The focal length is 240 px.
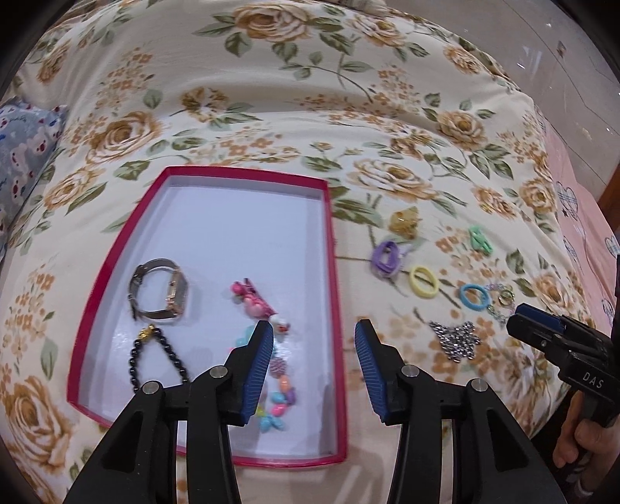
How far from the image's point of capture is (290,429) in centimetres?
14.2

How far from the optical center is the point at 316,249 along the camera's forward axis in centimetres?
24.9

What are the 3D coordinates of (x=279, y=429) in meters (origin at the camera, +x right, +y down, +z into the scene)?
(-0.024, 0.117, 0.141)

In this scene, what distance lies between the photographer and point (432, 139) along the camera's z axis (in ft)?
1.682

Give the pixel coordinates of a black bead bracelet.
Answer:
(155, 357)

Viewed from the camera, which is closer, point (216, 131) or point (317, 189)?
point (317, 189)

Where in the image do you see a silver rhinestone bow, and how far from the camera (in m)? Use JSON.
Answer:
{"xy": [457, 339], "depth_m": 0.202}

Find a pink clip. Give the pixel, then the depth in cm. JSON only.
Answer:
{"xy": [252, 297], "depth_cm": 18.8}

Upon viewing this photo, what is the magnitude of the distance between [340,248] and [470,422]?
222 mm

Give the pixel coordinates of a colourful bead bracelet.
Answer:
(281, 392)

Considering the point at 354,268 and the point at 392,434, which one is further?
the point at 354,268

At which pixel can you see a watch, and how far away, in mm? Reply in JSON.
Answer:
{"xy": [161, 289], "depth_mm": 187}

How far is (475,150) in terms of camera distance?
535 mm

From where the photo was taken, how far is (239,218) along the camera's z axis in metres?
0.256

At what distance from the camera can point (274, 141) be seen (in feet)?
1.254

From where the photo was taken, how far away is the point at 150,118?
1.114ft

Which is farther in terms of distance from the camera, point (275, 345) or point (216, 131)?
point (216, 131)

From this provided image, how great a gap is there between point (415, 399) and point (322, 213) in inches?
9.55

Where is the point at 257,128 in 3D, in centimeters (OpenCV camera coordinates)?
(-10.8, -26.4, 40.3)

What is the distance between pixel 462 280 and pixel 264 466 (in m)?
0.284

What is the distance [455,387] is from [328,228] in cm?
19.5

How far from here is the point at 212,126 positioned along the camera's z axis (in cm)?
38.8
